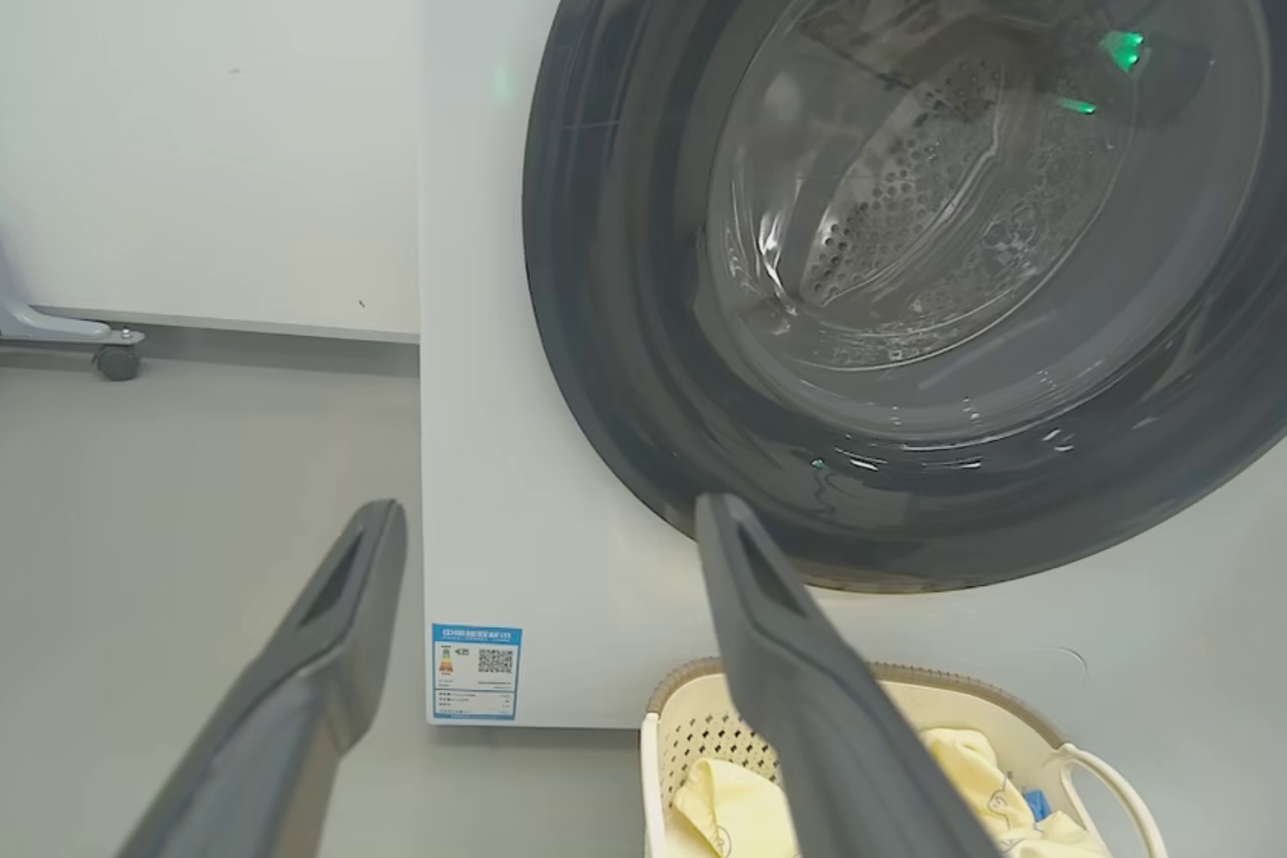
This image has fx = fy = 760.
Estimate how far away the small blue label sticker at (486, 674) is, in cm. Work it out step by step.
Physical size ≈ 6.1 cm
Edge pixels: (432, 671), (518, 676)
Apparent size = √((518 - 432)² + (676 - 671)²) = 86 px
Depth = focal length × physical size / apparent size = 760 × 6.1 / 86 = 53.9 cm
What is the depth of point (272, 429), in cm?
93.5
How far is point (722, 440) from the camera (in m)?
0.41
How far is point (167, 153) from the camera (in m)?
0.92
